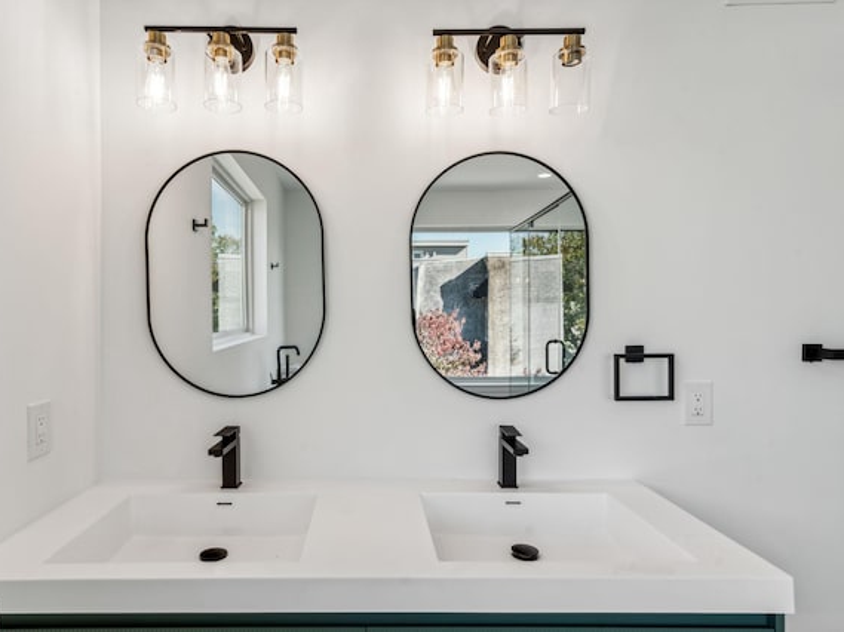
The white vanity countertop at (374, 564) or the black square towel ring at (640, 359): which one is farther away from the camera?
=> the black square towel ring
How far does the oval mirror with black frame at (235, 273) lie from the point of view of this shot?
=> approx. 176 cm
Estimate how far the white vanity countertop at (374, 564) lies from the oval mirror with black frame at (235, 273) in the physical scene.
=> approx. 88 cm
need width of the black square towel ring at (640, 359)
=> approx. 17 cm
